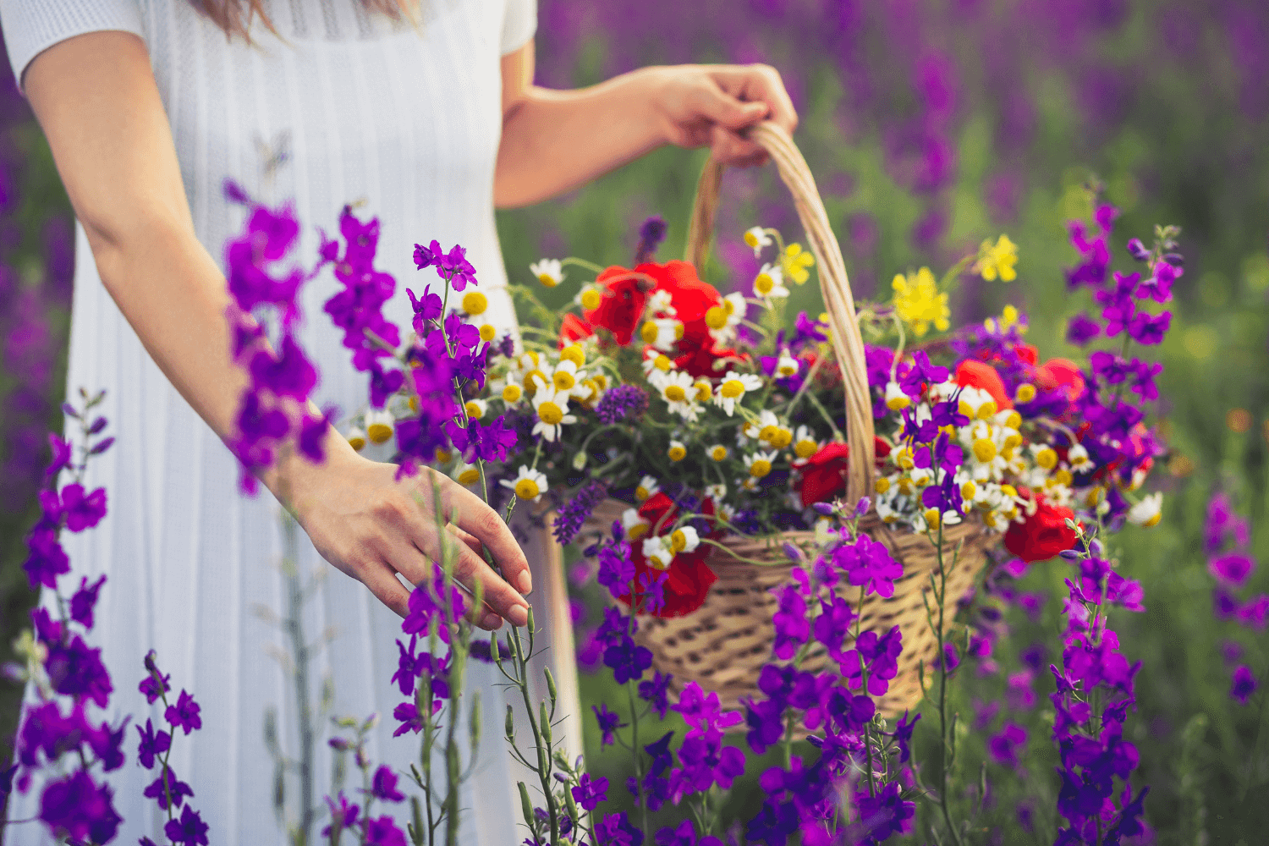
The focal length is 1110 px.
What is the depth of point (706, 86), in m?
0.947
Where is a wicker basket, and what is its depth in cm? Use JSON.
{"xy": [744, 585], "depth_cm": 79.4}
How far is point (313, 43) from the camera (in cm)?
87.9
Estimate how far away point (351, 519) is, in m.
0.607
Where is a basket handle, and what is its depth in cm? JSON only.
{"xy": [827, 284], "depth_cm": 79.0}
